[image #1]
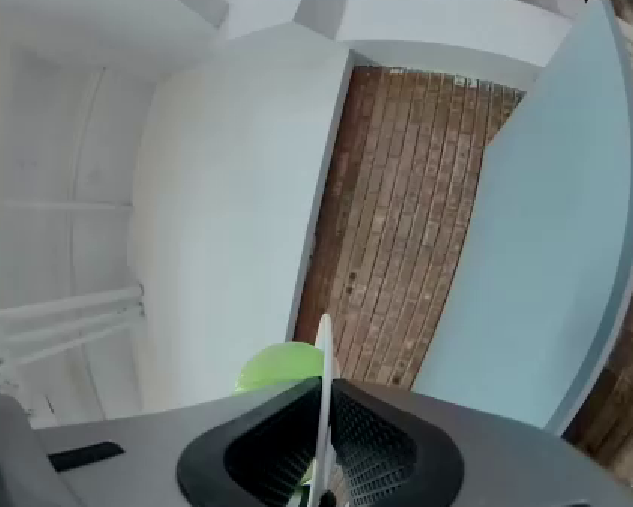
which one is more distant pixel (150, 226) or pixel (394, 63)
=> pixel (150, 226)
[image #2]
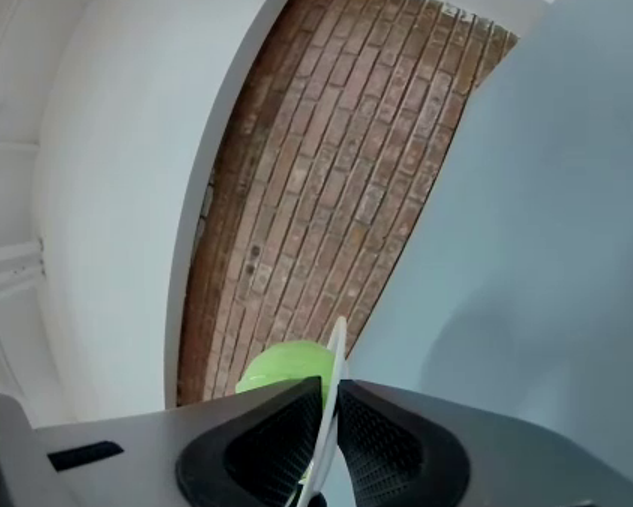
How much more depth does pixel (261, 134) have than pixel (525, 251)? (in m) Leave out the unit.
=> 0.51
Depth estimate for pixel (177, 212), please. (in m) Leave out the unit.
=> 0.63
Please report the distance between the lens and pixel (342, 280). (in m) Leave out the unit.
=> 0.69
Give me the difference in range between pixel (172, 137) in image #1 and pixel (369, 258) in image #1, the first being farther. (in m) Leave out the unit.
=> 0.28
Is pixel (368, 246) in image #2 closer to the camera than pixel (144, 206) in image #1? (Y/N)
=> Y.
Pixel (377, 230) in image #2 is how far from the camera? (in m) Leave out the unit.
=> 0.64
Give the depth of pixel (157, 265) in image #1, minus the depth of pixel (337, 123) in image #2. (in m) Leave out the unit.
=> 0.76
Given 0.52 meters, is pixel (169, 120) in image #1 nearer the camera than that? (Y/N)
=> N.
